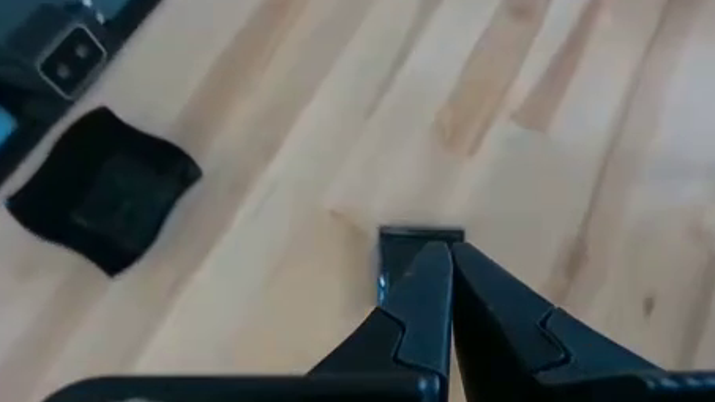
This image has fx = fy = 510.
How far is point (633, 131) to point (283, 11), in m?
My estimate is 0.311 metres.

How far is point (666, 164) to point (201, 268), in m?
My estimate is 0.378 metres.

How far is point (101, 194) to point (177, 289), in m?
My estimate is 0.082 metres.

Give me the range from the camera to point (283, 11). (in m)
Around 0.420 metres.

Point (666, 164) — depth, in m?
It's 0.410 metres away.

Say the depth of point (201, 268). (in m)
0.362 metres, roughly.

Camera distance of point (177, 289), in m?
The depth is 0.357 metres.

